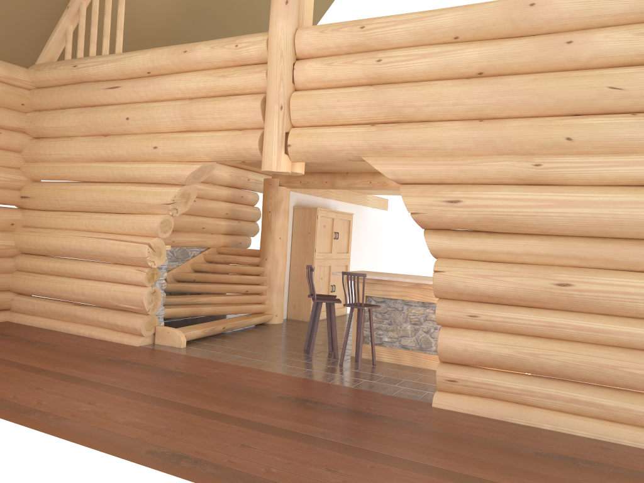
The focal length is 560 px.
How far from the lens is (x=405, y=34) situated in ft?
21.4

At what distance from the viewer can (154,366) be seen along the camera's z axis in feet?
23.4

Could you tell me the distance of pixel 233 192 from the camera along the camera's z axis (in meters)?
12.0

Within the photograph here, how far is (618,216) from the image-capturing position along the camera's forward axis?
5.36m

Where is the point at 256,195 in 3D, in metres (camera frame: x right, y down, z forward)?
(-1.49, -1.05, 12.79)

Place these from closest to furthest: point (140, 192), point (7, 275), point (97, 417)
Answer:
point (97, 417), point (140, 192), point (7, 275)

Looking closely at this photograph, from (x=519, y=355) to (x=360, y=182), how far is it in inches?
208

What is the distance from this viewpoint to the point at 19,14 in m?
8.95

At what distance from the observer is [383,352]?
827cm

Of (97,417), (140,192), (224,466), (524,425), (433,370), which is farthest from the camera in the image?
(140,192)

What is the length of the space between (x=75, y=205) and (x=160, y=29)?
13.5ft

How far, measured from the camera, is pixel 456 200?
6082mm

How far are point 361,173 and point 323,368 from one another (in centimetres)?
414

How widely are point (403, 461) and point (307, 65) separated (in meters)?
4.87

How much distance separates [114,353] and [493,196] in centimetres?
540

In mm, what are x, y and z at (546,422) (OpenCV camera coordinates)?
(2248, 1813, 5591)

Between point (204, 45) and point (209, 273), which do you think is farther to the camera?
point (209, 273)

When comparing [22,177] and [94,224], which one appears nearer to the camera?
[94,224]

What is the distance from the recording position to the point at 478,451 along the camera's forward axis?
15.9ft

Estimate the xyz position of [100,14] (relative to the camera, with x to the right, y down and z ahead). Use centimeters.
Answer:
(-393, -402, 990)

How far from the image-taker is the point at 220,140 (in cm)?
767

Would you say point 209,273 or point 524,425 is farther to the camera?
point 209,273

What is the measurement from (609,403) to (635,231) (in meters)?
1.68
